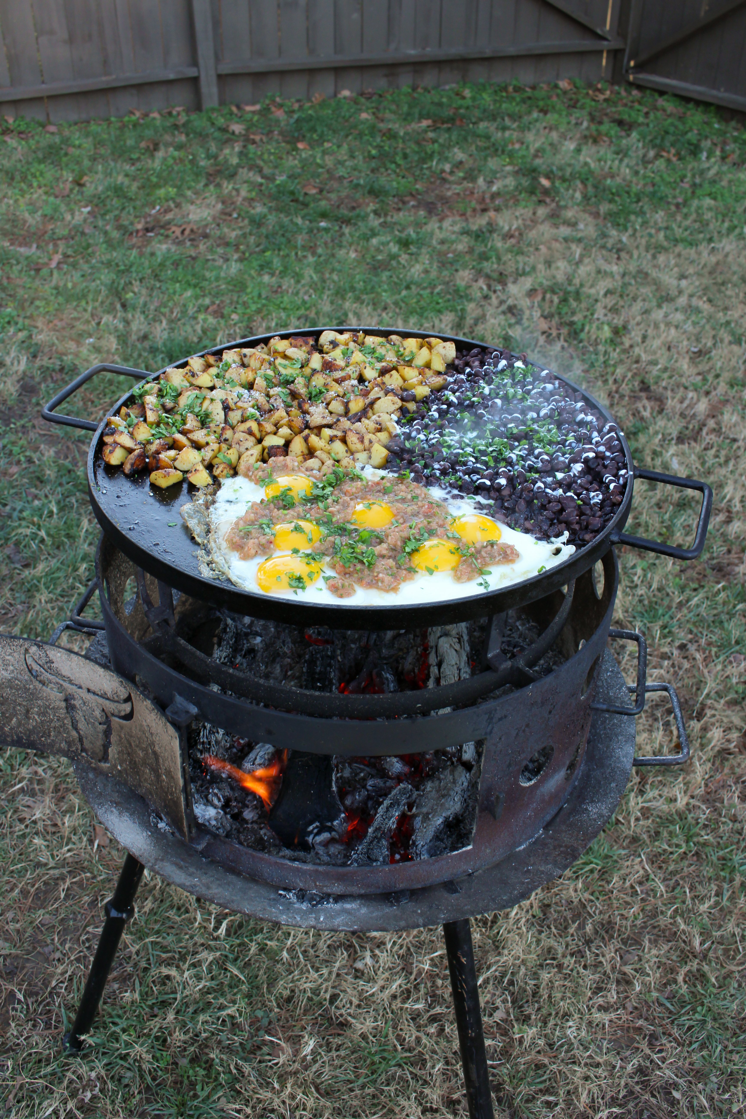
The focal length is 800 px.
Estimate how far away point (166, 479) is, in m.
2.45
